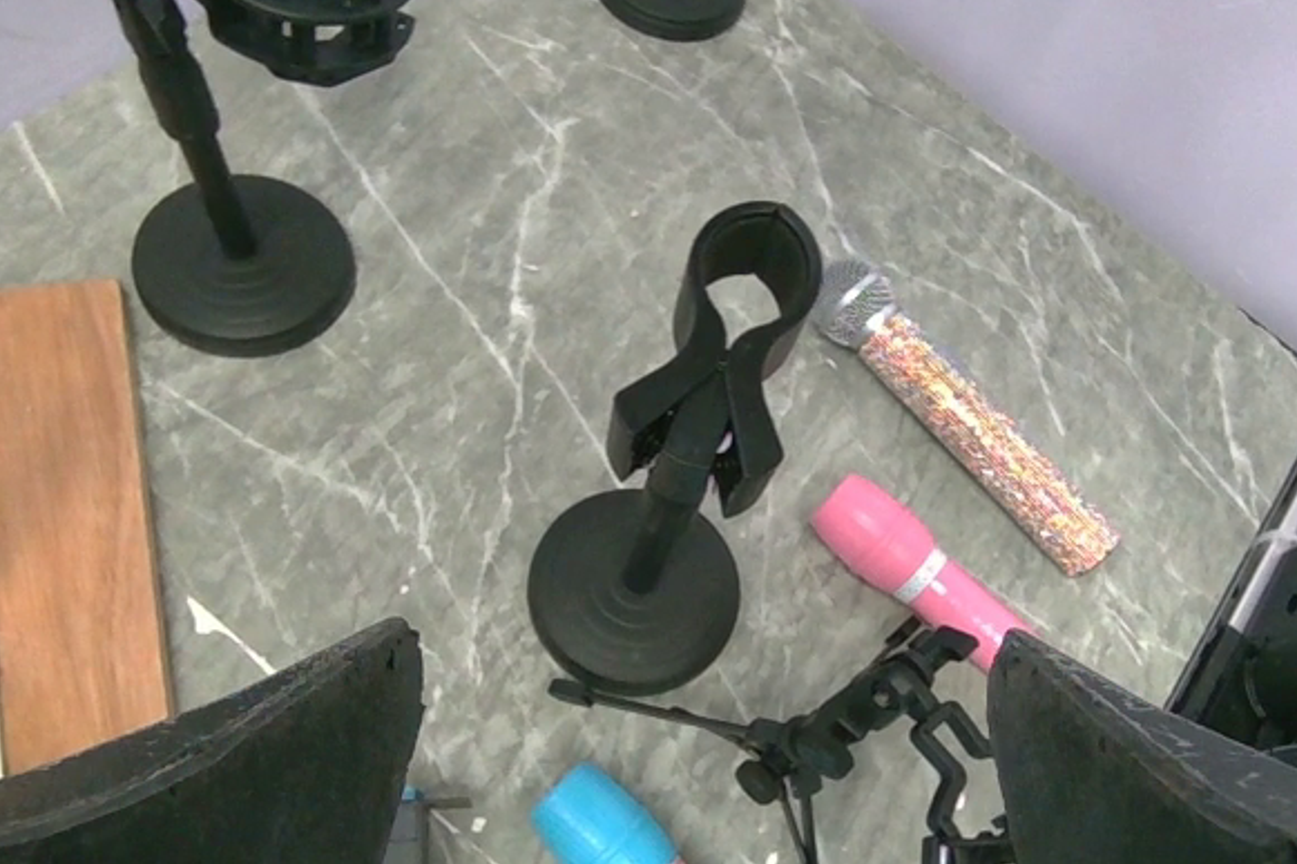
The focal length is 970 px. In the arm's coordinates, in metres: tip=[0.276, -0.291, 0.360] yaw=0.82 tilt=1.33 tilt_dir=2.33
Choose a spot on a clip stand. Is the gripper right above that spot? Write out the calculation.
Clip stand: pixel (630, 570)
Going straight down, the gripper lands at: (569, 858)
Gap right in the picture ≈ 0.018 m
Gap up in the picture ≈ 0.135 m
Picture right, in the arm's axes = (cos(yaw), sin(yaw)) = (cos(0.82), sin(0.82)) = (0.682, 0.731)
Picture up, in the arm's axes = (-sin(yaw), cos(yaw)) = (-0.731, 0.682)
Move = gap right × picture right + gap up × picture up = 0.018 × (0.682, 0.731) + 0.135 × (-0.731, 0.682) = (-0.086, 0.105) m
New position = tip + move = (0.276, -0.291) + (-0.086, 0.105) = (0.190, -0.186) m
Length of the move = √((-0.086)² + 0.105²) = 0.136 m
Lined up (within 0.02 m)? 0.136 ≥ 0.02, so no
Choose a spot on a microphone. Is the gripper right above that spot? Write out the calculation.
Microphone: pixel (860, 318)
Going straight down, the gripper lands at: (569, 858)
Gap right in the picture ≈ 0.141 m
Gap up in the picture ≈ 0.302 m
Picture right, in the arm's axes = (cos(yaw), sin(yaw)) = (cos(0.82), sin(0.82)) = (0.682, 0.731)
Picture up, in the arm's axes = (-sin(yaw), cos(yaw)) = (-0.731, 0.682)
Move = gap right × picture right + gap up × picture up = 0.141 × (0.682, 0.731) + 0.302 × (-0.731, 0.682) = (-0.125, 0.309) m
New position = tip + move = (0.276, -0.291) + (-0.125, 0.309) = (0.151, 0.018) m
Length of the move = √((-0.125)² + 0.309²) = 0.333 m
Lined up (within 0.02 m)? 0.333 ≥ 0.02, so no
